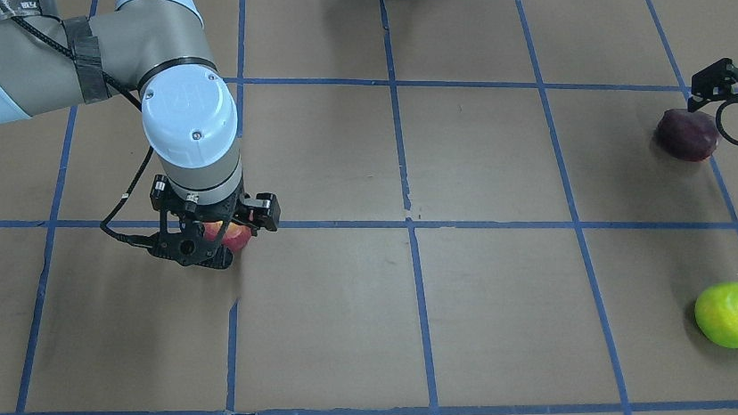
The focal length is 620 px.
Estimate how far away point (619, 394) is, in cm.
76.8
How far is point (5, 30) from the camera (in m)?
0.53
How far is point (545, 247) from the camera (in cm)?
85.9
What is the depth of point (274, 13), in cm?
104.1
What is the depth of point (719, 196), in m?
0.90
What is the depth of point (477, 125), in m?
0.95
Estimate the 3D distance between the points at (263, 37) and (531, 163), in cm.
45.7
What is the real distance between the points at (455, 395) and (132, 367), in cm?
39.5
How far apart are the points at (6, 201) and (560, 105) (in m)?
0.84
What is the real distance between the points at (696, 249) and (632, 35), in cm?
37.6
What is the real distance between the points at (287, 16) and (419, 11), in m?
0.23
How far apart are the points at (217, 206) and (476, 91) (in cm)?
53.3
